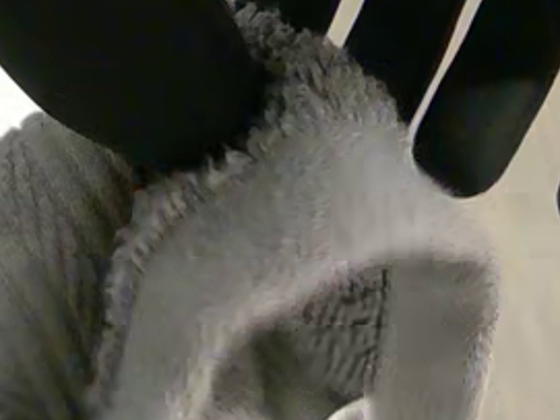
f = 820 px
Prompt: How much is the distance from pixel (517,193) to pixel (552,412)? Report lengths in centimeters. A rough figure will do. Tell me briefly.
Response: The segment joining pixel (517,193) and pixel (552,412) has a length of 20 cm.

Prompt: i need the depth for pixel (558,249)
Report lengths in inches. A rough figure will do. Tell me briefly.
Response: Measured from the camera, pixel (558,249) is 26 in away.

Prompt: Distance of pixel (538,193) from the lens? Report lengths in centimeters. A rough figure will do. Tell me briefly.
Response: In this image, the depth of pixel (538,193) is roughly 70 cm.

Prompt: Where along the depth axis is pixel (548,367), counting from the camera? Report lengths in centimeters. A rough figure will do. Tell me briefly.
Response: The estimated depth of pixel (548,367) from the camera is 63 cm.

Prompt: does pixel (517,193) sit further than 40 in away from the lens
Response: no

